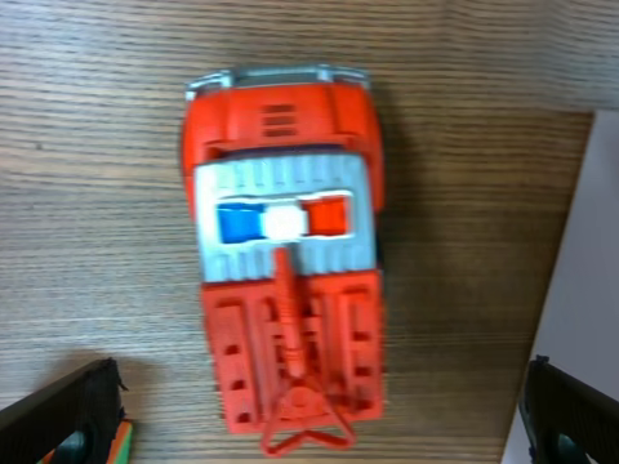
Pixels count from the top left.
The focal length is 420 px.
Operator: i need the depth for the red moulded plastic fire truck at pixel [288, 297]
No need to be exact.
Robot: ~101 mm
Operator: how much do we translate the arm in the plane normal to the approach direction to target the red moulded plastic fire truck at pixel [288, 297]
No need to be exact.
Robot: 8 mm left, 14 mm up
